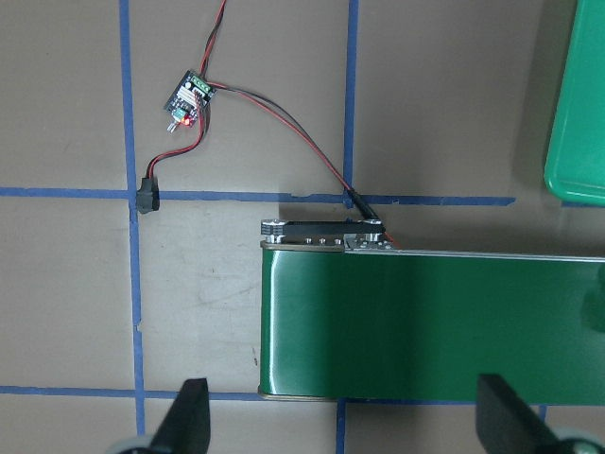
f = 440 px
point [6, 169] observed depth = 0.484 m
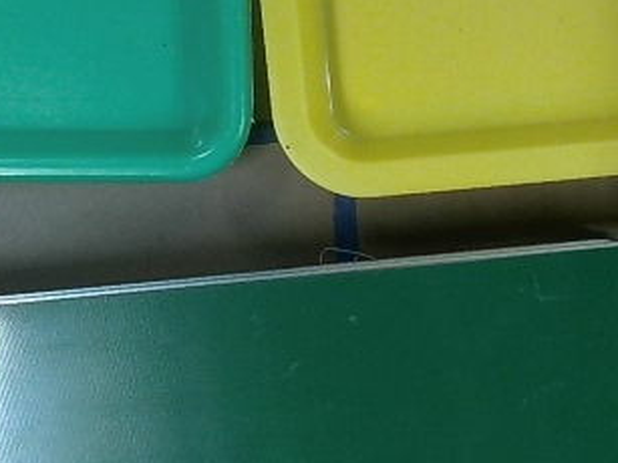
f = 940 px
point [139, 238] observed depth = 0.416 m
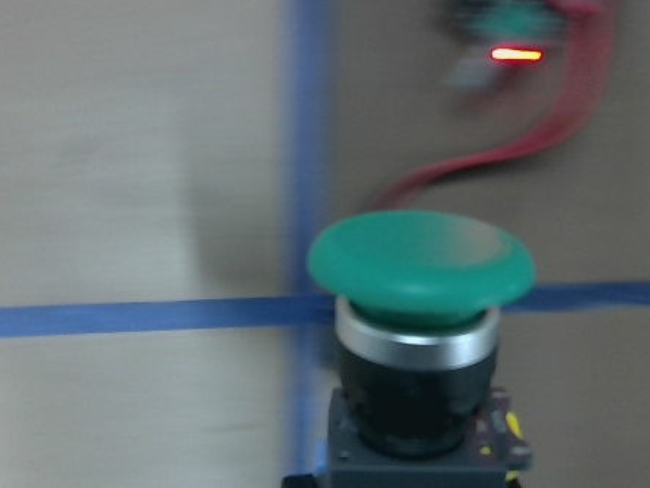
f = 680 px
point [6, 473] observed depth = 0.222 m
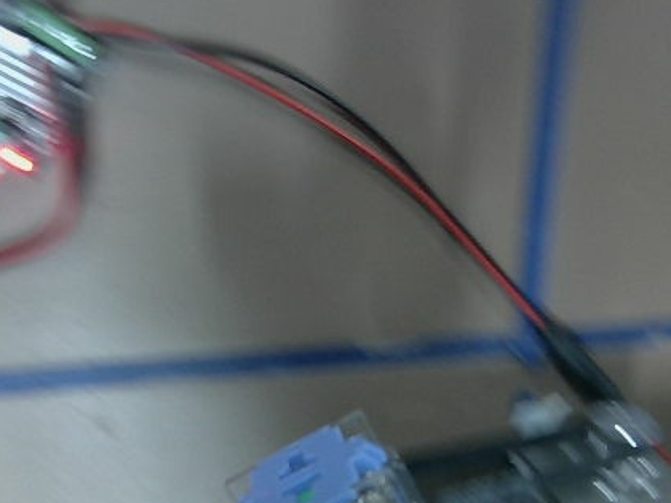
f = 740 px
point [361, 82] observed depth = 0.250 m
